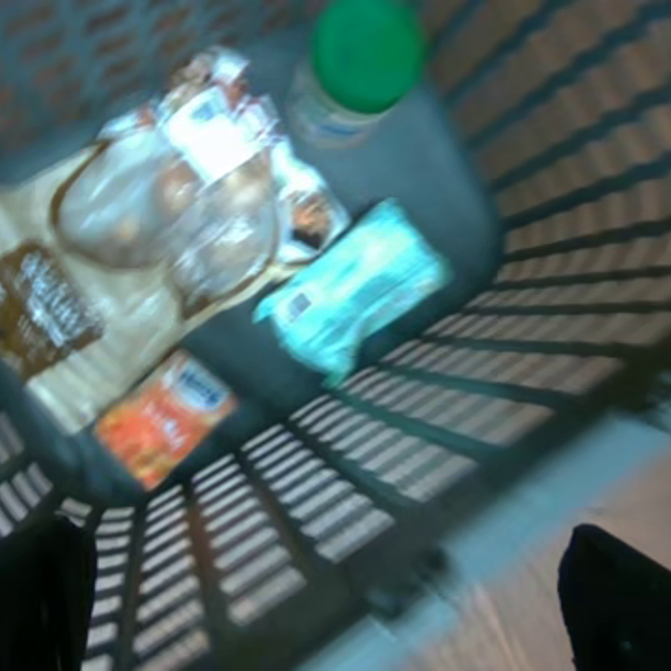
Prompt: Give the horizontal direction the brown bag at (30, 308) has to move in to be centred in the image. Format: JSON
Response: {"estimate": "right"}

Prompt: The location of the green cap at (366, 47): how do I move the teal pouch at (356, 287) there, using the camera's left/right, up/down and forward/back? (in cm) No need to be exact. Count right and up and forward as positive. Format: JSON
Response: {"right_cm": 0, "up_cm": 13, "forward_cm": -6}

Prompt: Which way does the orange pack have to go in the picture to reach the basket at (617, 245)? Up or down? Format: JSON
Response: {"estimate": "up"}

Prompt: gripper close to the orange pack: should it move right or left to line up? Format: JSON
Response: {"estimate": "left"}

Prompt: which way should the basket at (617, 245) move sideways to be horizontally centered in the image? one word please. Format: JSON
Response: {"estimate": "left"}

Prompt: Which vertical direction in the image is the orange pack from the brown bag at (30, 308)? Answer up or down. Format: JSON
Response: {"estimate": "down"}

